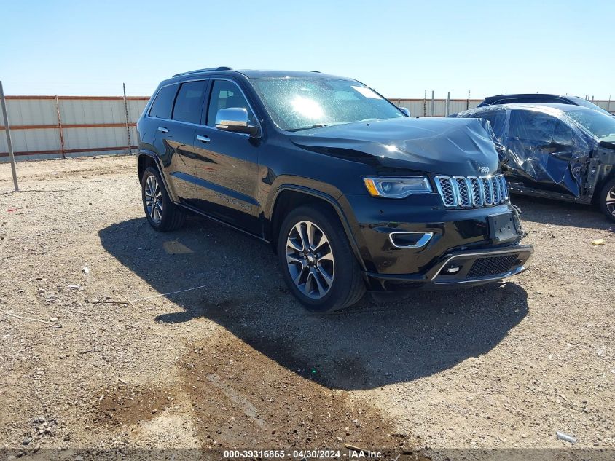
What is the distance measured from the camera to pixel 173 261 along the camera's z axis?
540 cm

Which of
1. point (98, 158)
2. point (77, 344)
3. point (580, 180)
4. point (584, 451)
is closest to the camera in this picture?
point (584, 451)

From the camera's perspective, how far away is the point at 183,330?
3792 millimetres

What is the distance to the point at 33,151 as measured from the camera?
16.6 meters

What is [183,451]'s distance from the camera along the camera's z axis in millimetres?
2472

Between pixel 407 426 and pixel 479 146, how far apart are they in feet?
7.22

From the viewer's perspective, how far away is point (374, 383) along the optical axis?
308 cm

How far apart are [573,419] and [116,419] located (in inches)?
98.1

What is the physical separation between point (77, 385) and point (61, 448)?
1.93 feet

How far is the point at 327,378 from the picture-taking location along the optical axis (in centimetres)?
313

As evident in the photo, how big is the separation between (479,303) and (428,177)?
1358 millimetres

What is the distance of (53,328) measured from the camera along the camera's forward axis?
12.5 ft

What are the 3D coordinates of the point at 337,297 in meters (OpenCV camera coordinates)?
(0.22, 0.49, 3.64)

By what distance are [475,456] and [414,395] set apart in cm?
57

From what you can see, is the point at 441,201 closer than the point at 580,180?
Yes

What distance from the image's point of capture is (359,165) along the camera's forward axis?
3.44m

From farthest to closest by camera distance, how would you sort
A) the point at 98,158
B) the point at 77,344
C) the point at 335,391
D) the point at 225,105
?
the point at 98,158, the point at 225,105, the point at 77,344, the point at 335,391

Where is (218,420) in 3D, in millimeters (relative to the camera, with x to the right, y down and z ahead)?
(-483, 1038, 2713)

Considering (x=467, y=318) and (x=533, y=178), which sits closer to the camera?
(x=467, y=318)

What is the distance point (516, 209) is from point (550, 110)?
4621 millimetres

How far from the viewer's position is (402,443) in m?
2.53

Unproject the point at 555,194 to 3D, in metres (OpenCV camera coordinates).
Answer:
(3.71, -0.54, 7.43)

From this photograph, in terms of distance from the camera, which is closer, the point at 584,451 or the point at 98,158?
the point at 584,451
